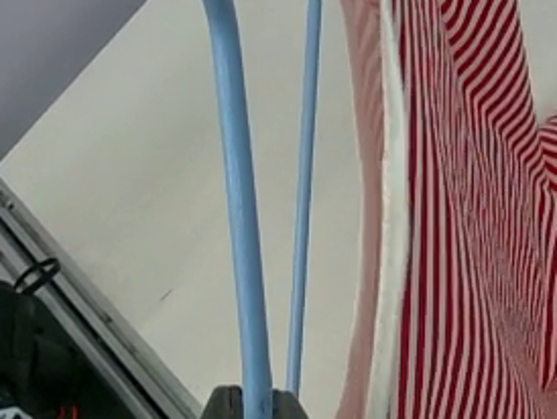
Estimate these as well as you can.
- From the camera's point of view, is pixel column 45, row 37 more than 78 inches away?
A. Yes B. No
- B.
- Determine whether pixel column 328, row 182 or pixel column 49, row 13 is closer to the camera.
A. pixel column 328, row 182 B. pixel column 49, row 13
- A.
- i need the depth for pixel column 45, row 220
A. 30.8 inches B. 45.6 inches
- A.
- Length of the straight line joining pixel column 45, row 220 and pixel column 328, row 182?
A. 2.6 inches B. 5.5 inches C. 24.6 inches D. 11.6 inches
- D.
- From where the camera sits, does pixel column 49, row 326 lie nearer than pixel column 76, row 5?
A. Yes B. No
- A.
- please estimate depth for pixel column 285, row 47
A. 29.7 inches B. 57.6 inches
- A.
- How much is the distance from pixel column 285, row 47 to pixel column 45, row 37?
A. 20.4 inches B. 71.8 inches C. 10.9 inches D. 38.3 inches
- C.
